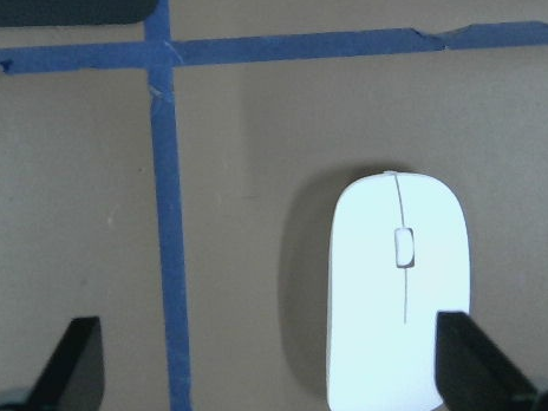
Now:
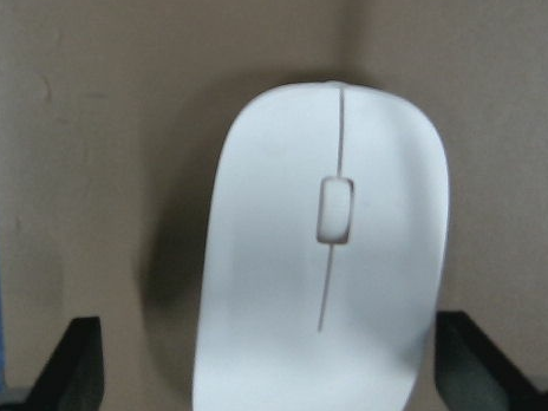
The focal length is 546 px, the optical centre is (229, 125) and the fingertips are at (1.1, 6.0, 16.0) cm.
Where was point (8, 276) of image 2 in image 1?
[194, 322]
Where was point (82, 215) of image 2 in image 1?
[240, 275]
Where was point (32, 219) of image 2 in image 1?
[209, 280]
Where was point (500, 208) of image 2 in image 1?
[496, 234]
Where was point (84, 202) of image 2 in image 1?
[241, 266]
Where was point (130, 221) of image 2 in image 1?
[271, 275]
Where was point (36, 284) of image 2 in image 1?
[211, 325]
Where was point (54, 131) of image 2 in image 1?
[222, 222]
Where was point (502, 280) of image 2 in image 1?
[506, 281]
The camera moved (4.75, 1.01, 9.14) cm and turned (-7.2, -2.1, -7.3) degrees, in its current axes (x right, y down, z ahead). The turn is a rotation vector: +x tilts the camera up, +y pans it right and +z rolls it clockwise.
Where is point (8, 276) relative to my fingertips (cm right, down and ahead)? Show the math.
In image 1: (194, 322)
Lens distortion: small
Without the rotation = (194, 322) rotated by (7.2, 2.1, 7.3) degrees = (195, 243)
Disparity in x = 195 - 8 = 187 px
Pixels from centre = 195 - 229 = -34 px
Depth = (focal length * move right - pixels from centre * move ahead) / disparity = (546 * 4.75 - (-34) * 9.14) / 187 = (2593.5 - (-310.76)) / 187 = 2904.26 / 187 = 15.5 cm
Right of the camera = (x - centre x) * depth / focal length = (8 - 229) * 15.5 / 546 = -6.3 cm
Down from the camera = (y - centre y) * depth / focal length = (276 - 125) * 15.5 / 546 = 4.3 cm
From the fingertips = (right, down, depth) - fingertips = (-6.3, 4.3, 15.5) - (1.1, 6.0, 16.0) = (-7.4, -1.7, -0.5) cm
If I closed now, would that point be between the fingertips? no
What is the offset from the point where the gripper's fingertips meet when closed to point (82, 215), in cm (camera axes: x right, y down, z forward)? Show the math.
In image 1: (240, 275)
Lens distortion: small
Without the rotation = (240, 275) rotated by (7.2, 2.1, 7.3) degrees = (245, 205)
Disparity in x = 245 - 82 = 163 px
Pixels from centre = 245 - 229 = 16 px
Depth = (focal length * move right - pixels from centre * move ahead) / disparity = (546 * 4.75 - 16 * 9.14) / 163 = (2593.5 - 146.24) / 163 = 2447.26 / 163 = 15.0 cm
Right of the camera = (x - centre x) * depth / focal length = (82 - 229) * 15.0 / 546 = -4.0 cm
Down from the camera = (y - centre y) * depth / focal length = (215 - 125) * 15.0 / 546 = 2.5 cm
From the fingertips = (right, down, depth) - fingertips = (-4.0, 2.5, 15.0) - (1.1, 6.0, 16.0) = (-5.1, -3.5, -1.0) cm
If I closed now, would that point be between the fingertips? no
